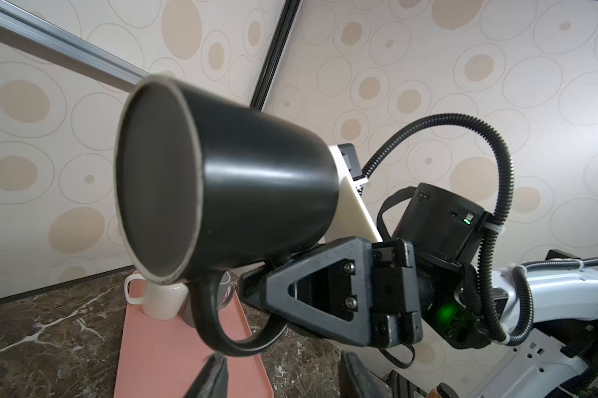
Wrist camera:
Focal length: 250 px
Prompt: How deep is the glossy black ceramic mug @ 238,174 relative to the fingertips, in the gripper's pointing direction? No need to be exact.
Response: 3 cm

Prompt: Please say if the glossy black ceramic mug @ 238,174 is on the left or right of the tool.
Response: left

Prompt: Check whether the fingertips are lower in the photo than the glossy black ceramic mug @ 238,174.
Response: yes

